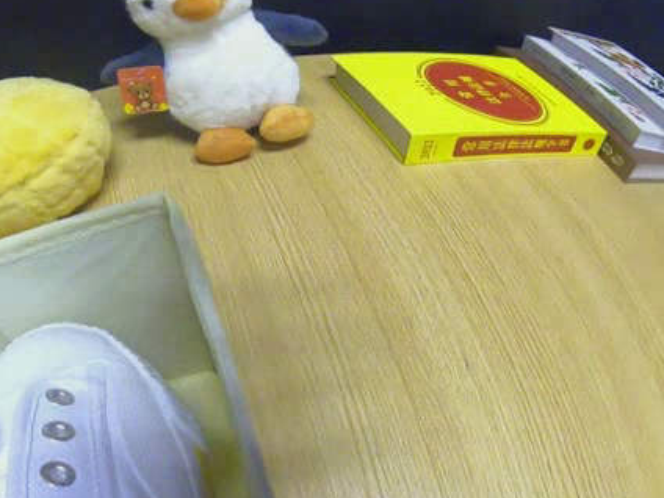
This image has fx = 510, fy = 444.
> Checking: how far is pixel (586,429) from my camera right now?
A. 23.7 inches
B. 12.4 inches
B
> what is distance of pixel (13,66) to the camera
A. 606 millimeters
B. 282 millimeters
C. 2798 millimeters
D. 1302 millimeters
A
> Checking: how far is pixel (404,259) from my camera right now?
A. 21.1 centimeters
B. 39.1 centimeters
B
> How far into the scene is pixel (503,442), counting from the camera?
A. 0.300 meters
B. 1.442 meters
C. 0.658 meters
A
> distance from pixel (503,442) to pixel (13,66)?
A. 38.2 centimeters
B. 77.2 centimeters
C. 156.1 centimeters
B
